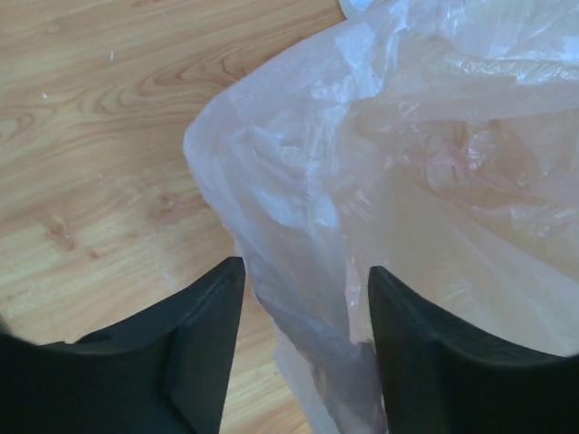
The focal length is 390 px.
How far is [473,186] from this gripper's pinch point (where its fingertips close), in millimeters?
209

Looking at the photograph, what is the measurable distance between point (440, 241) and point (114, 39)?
12.70 inches

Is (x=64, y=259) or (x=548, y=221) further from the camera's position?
(x=64, y=259)

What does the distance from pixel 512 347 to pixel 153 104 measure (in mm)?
344

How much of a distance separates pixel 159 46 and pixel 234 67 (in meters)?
0.067

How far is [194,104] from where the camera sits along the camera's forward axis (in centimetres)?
35.6

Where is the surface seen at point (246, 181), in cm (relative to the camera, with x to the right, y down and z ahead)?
(-1.3, -1.1, 12.3)

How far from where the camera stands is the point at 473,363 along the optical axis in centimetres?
5.5

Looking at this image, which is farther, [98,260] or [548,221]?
[98,260]

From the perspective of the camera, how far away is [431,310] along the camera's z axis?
0.320ft

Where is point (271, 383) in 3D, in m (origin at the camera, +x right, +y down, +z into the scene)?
(-0.017, 0.166, 0.386)

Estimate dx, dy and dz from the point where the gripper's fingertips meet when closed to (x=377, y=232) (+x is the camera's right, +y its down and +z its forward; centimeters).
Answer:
(7.1, -0.6, 18.8)

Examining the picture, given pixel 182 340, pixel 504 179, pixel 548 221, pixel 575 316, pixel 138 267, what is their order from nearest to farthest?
pixel 182 340 → pixel 575 316 → pixel 548 221 → pixel 504 179 → pixel 138 267

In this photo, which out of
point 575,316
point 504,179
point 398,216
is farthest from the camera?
point 398,216

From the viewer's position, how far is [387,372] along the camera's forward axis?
0.111 m

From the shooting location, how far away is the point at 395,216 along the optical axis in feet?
1.088

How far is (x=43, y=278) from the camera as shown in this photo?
344mm

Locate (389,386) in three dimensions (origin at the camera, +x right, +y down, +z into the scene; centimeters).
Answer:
(2.8, 4.8, 10.8)

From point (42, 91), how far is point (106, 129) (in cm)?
5.8

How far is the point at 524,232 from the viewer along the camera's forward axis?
0.260 meters

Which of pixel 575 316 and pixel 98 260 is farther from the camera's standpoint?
pixel 98 260

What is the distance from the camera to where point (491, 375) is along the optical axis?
0.049 meters

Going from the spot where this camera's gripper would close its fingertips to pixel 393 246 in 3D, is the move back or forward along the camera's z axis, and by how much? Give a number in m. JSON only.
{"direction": "forward", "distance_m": 0.181}

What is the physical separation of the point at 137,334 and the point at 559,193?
10.36 inches

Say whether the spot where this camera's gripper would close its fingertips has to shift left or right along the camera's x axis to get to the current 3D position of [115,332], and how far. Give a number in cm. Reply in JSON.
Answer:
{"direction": "left", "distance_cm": 4.1}

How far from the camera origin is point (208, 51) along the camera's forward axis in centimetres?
35.5
